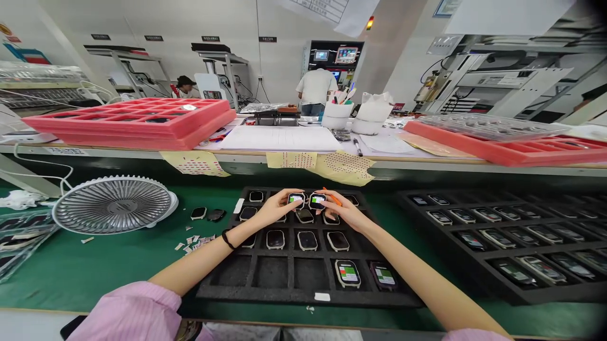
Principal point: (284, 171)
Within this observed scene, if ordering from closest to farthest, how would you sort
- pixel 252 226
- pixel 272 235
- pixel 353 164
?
pixel 252 226, pixel 272 235, pixel 353 164

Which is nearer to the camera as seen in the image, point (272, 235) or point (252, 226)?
point (252, 226)

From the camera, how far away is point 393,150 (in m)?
0.39

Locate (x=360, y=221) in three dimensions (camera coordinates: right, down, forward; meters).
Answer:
(0.152, 0.131, 0.301)

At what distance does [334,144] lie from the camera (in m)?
0.39

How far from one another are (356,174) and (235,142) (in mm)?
342

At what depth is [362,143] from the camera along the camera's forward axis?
1.383 feet

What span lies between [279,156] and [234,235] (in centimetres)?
24.1

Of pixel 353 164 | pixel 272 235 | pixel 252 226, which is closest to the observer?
pixel 252 226

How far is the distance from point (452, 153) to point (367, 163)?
22.0 centimetres

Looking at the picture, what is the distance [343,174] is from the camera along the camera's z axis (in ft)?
1.35

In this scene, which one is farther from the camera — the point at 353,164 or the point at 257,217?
the point at 353,164

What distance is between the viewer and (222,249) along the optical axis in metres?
0.27

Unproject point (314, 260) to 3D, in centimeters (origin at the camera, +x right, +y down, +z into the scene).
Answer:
(6.1, 23.5, 30.0)

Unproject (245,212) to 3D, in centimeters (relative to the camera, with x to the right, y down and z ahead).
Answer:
(-10.1, 14.1, 38.8)

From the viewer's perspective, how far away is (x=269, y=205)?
0.32 meters

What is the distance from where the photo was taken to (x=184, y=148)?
0.34m

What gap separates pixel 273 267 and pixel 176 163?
0.40m

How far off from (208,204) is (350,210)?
0.43 meters

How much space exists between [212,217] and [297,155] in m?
0.34

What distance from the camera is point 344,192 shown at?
47.2 cm

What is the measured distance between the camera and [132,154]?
40.2cm
